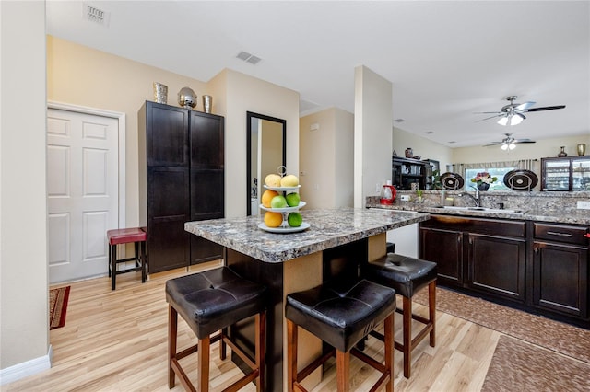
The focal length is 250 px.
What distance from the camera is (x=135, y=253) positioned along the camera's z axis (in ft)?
10.6

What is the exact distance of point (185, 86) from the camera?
3.73m

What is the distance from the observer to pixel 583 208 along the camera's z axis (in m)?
2.51

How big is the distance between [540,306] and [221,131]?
155 inches

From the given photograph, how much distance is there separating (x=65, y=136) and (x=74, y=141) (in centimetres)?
8

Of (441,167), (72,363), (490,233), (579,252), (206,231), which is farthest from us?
(441,167)

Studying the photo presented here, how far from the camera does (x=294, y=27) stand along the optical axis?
2.55 metres

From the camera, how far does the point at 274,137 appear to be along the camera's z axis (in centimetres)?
403

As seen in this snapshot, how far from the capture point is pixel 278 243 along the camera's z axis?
1031mm

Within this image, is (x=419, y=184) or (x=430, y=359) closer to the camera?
(x=430, y=359)

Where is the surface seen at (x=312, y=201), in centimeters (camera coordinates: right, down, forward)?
(38, 11, 558)

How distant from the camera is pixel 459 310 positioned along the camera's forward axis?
91.5 inches

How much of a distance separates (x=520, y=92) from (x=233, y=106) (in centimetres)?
465

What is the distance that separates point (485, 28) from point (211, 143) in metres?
3.31

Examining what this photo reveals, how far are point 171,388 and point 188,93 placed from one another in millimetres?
3159

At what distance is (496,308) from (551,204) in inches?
52.1

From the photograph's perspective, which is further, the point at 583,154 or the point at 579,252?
the point at 583,154

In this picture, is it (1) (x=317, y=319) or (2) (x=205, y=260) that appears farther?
(2) (x=205, y=260)

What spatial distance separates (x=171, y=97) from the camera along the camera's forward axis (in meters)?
3.59

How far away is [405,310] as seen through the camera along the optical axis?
59.0 inches

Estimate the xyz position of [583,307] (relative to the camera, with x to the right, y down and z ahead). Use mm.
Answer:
(2363, 919, 2039)

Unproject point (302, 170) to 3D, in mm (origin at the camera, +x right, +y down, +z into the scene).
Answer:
(183, -590, 5789)

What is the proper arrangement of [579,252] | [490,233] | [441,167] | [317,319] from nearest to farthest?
[317,319], [579,252], [490,233], [441,167]
